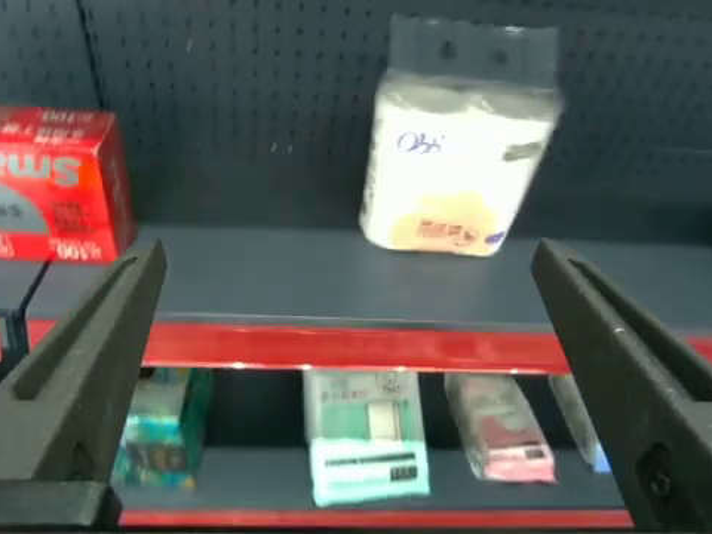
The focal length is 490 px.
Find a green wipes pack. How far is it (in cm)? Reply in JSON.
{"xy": [364, 405], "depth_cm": 74.0}
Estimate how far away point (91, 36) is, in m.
0.559
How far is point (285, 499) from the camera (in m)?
0.722
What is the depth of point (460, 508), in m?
0.719
